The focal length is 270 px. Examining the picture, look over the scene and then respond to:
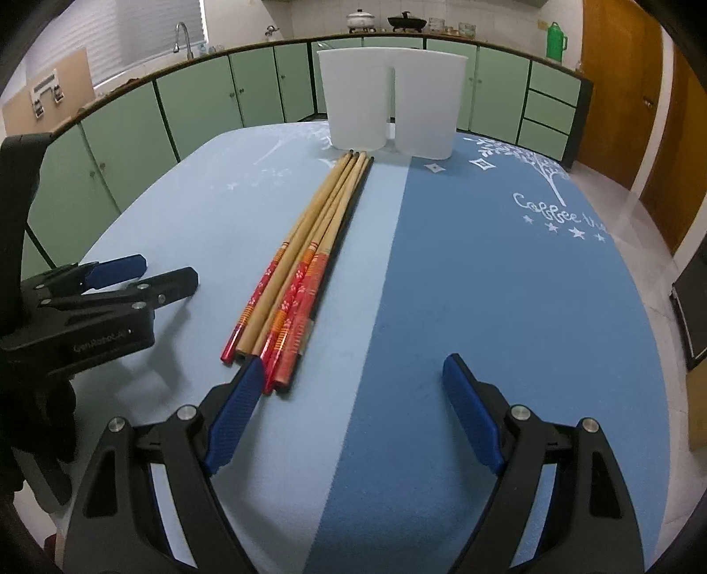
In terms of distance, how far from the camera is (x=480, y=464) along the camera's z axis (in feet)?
0.294

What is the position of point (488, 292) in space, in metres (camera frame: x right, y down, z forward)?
(0.080, 0.002, 0.149)

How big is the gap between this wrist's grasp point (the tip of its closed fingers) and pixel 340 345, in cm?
1.2

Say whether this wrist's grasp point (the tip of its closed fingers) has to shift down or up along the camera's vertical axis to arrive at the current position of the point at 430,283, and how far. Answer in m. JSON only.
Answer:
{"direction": "up", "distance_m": 0.040}

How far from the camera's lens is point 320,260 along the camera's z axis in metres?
0.164

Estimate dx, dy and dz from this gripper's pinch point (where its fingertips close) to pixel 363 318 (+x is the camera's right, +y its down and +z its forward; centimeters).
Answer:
(0.3, -2.1, 1.3)

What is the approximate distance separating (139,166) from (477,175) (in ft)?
4.800

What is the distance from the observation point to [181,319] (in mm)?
146

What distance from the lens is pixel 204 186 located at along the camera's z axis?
0.259 metres

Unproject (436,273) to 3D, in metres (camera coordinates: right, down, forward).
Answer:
(0.050, -0.009, 0.160)

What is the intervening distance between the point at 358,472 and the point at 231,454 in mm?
53

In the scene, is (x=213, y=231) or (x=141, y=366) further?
(x=213, y=231)

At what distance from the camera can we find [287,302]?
145 mm

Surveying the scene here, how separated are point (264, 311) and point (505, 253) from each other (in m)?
0.162

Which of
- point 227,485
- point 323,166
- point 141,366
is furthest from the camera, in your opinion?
point 323,166

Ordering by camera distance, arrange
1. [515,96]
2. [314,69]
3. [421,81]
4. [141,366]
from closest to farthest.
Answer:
[141,366], [421,81], [515,96], [314,69]

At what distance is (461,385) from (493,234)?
0.438 feet

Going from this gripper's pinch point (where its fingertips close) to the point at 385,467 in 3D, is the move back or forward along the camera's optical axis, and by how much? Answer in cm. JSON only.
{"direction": "back", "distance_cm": 3.5}

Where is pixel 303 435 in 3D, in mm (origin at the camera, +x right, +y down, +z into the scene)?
(-22, 64, 105)

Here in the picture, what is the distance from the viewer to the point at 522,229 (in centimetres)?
18.5

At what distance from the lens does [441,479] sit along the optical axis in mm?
88

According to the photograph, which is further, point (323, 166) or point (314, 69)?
point (314, 69)

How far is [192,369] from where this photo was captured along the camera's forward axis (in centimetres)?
12.5

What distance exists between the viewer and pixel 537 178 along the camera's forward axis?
0.245 metres

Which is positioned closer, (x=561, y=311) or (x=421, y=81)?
(x=561, y=311)

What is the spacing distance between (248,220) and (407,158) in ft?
0.578

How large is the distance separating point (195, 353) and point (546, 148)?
2197 mm
